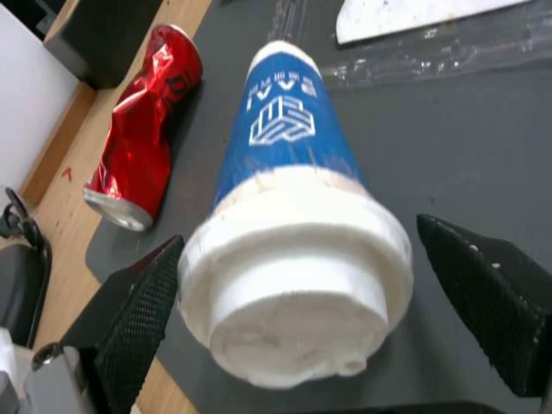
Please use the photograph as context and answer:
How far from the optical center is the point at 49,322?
0.302 metres

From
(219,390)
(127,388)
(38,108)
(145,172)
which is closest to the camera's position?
(127,388)

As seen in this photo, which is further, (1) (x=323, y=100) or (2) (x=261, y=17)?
(2) (x=261, y=17)

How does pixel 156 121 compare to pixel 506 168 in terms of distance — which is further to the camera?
pixel 156 121

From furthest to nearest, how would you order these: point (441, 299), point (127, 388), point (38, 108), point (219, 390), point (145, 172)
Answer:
1. point (38, 108)
2. point (145, 172)
3. point (219, 390)
4. point (441, 299)
5. point (127, 388)

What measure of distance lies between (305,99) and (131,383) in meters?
0.107

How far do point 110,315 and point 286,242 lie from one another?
52 millimetres

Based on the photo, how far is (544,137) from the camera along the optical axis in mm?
137

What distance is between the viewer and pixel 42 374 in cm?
6.1

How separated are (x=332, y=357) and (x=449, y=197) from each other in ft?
0.303

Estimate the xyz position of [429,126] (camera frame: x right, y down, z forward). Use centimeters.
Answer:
(9.3, -3.7, 16.7)

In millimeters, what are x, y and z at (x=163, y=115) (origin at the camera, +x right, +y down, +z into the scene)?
(-105, -66, 264)

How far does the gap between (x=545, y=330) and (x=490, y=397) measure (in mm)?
71

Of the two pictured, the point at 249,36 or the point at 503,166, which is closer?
the point at 503,166

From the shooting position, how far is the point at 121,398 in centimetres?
7.4

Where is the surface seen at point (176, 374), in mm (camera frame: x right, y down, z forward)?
(-69, 88, 198)

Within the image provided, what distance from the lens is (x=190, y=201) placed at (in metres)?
0.249

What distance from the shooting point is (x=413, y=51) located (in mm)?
185

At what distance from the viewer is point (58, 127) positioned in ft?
1.337

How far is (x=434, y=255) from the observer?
10.9 centimetres

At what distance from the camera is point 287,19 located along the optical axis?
24.5cm

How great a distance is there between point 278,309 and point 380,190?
4.02 inches

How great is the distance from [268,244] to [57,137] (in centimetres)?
45.5
